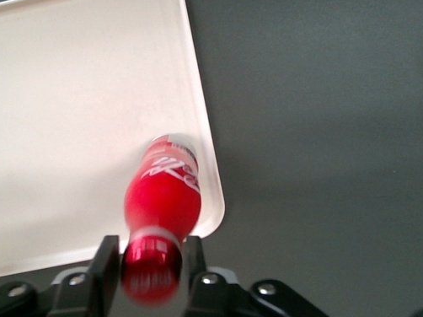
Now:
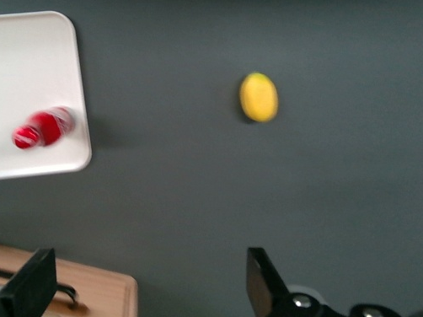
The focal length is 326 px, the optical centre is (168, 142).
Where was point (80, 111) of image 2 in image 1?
[203, 139]
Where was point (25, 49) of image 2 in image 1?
[104, 43]
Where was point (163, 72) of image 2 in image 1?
[342, 54]
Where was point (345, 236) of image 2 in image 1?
out of view
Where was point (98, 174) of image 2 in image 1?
[238, 240]
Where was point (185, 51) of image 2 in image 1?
[382, 12]
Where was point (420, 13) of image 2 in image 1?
out of view
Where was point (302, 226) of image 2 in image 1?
out of view
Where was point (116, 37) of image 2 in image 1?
[257, 2]
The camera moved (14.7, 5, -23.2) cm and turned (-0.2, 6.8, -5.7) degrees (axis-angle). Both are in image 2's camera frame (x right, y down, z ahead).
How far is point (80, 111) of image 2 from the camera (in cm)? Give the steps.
Match in image 1: (203, 139)
Lens distortion: small
With the camera's turn undone = (203, 139) rotated by (0.2, -6.8, 5.7) degrees = (164, 139)
Disparity in x = 164 - 80 = 84 px
Pixels from centre = 164 - 168 = -4 px
Depth = (focal length * move right - pixels from centre * move ahead) / disparity = (326 * 14.7 - (-4) * (-23.2)) / 84 = (4792.2 - 92.8) / 84 = 4699.4 / 84 = 55.9 cm
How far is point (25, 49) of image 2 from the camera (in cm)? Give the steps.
Match in image 1: (104, 43)
Lens distortion: small
With the camera's turn undone = (104, 43) rotated by (0.2, -6.8, 5.7) degrees = (73, 31)
Disparity in x = 73 - 25 = 48 px
Pixels from centre = 73 - 168 = -95 px
Depth = (focal length * move right - pixels from centre * move ahead) / disparity = (326 * 14.7 - (-95) * (-23.2)) / 48 = (4792.2 - 2204) / 48 = 2588.2 / 48 = 53.9 cm
